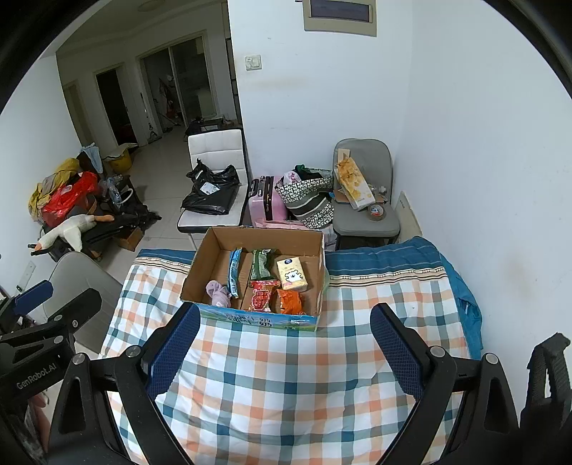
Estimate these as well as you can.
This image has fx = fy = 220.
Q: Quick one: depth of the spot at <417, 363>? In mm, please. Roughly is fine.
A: 64 mm.
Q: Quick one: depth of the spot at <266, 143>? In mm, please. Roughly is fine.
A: 1288 mm.
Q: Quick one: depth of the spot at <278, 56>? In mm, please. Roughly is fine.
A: 855 mm.
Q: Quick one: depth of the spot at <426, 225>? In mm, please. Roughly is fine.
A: 877 mm.
